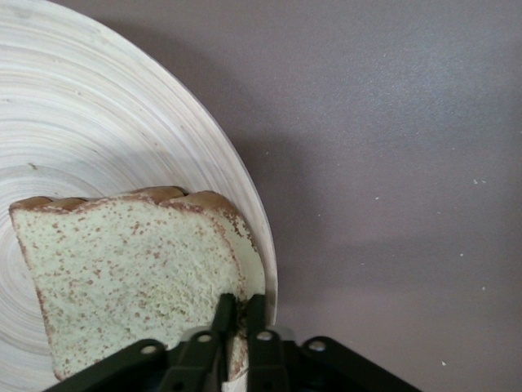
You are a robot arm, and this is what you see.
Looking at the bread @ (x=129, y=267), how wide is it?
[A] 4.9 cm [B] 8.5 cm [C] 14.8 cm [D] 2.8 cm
[B] 8.5 cm
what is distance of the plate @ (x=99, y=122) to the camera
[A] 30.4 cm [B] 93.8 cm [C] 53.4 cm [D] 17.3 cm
[D] 17.3 cm
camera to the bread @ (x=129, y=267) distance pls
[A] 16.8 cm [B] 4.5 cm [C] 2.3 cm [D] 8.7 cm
[A] 16.8 cm
